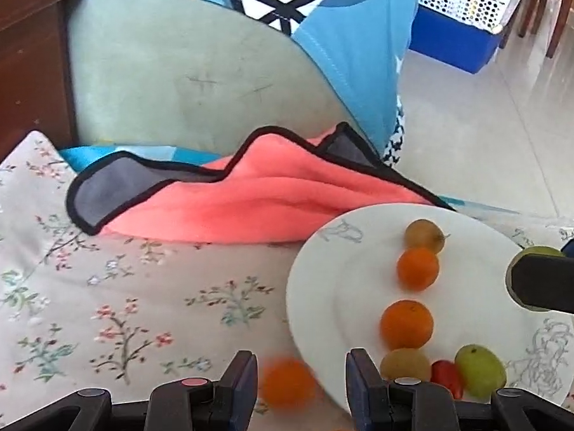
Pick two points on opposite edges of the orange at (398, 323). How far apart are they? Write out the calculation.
Real span ≈ 3.3 cm
Endpoints: (380, 325), (433, 322)
Span in pixels = √((433 - 380)² + (325 - 322)²) = 53 px
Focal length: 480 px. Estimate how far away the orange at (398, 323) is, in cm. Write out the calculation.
Depth = focal length · real span / span in pixels = 480 · 3.3 / 53 = 29.9 cm
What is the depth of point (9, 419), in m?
0.215
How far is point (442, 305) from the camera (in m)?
0.318
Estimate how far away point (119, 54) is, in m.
0.393
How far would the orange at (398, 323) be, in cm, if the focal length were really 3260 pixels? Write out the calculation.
Depth = focal length · real span / span in pixels = 3260 · 3.3 / 53 = 203.0 cm
